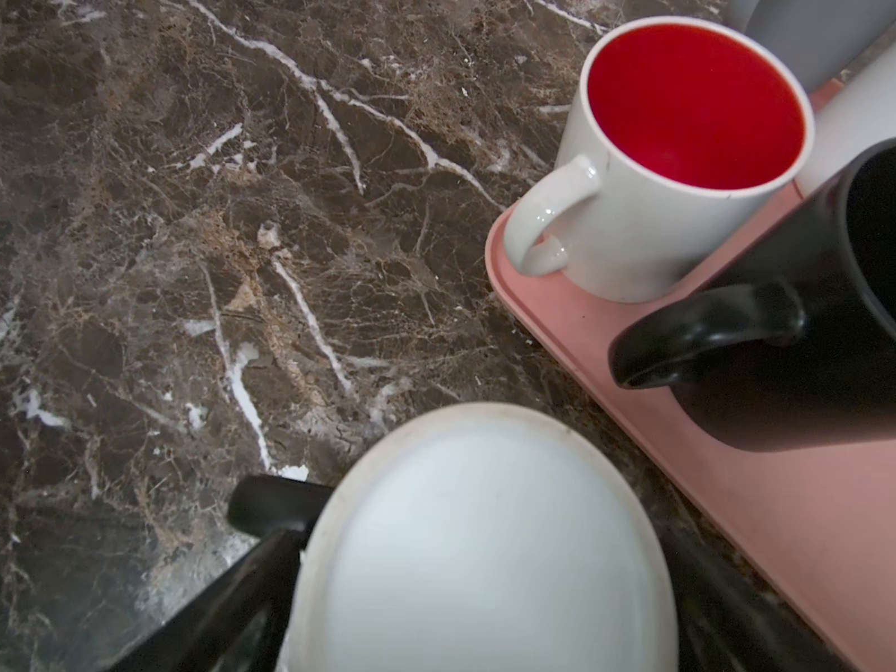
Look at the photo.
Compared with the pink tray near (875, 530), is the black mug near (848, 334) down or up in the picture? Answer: up
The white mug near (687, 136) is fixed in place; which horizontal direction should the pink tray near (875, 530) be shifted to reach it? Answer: left
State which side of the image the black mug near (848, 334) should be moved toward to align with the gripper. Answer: left
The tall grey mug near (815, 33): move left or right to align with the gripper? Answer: left
